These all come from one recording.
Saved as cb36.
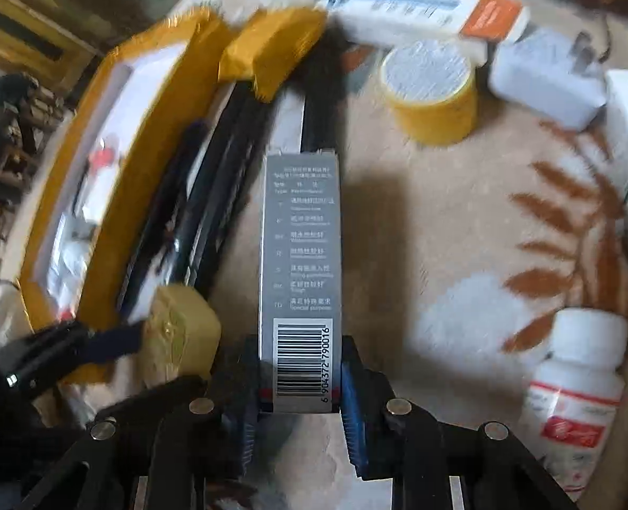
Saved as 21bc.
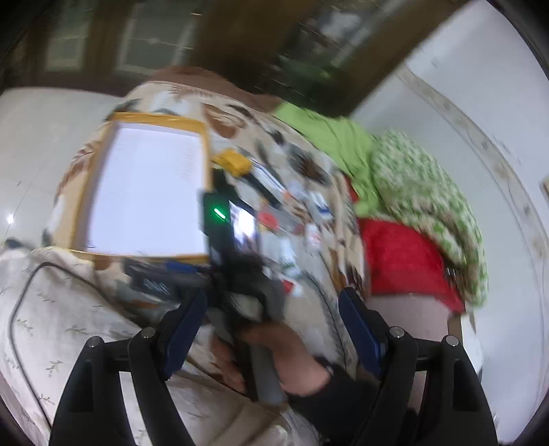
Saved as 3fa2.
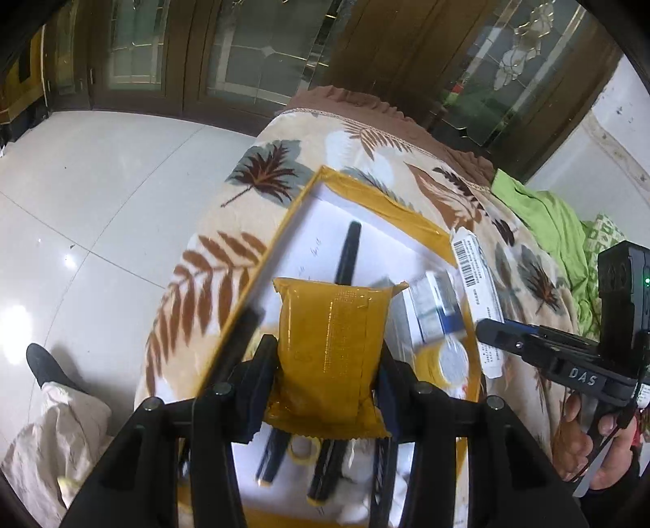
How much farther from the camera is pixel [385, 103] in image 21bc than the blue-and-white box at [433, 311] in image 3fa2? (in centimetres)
74.4 centimetres
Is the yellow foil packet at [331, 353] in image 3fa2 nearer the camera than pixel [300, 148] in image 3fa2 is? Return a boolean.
True
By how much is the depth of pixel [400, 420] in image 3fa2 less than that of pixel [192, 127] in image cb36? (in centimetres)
13.2 centimetres
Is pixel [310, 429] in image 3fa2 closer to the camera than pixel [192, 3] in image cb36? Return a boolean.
True
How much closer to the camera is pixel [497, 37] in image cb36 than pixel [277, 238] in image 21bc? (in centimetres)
34.9 centimetres
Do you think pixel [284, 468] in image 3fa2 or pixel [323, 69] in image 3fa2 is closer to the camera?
Pixel [284, 468] in image 3fa2
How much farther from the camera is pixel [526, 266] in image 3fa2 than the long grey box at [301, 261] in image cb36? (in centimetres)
26.4 centimetres
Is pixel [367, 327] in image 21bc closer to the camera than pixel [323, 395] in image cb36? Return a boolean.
True
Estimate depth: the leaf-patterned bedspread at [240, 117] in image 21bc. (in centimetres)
56.6 centimetres
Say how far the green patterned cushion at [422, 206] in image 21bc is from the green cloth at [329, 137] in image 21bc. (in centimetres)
36.3 centimetres
